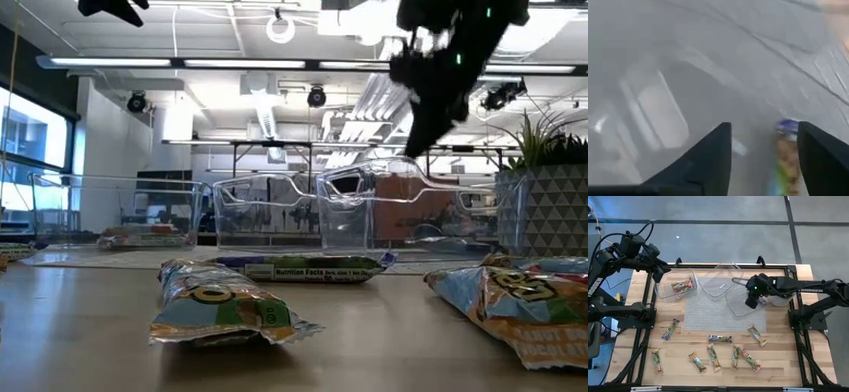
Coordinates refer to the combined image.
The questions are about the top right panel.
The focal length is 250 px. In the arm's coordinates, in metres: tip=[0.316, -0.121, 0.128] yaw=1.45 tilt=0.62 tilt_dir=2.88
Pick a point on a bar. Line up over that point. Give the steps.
Bar: at (785, 172)
Going straight down, the gripper lands at: (737, 144)
Error right in the image ≈ 0.046 m
Error up in the image ≈ -0.027 m
Image right, in the arm's axes = (cos(yaw), sin(yaw)) = (cos(1.45), sin(1.45)) = (0.121, 0.993)
Image up, in the arm's axes = (-sin(yaw), cos(yaw)) = (-0.993, 0.121)
Move = error right × image right + error up × image up = 0.046 × (0.121, 0.993) + (-0.027) × (-0.993, 0.121) = (0.032, 0.042) m
Target = tip + move = (0.316, -0.121) + (0.032, 0.042) = (0.348, -0.079) m
Distance to move = √(0.032² + 0.042²) = 0.053 m
Lined up before moving (within 0.02 m)? 0.053 ≥ 0.02, so no
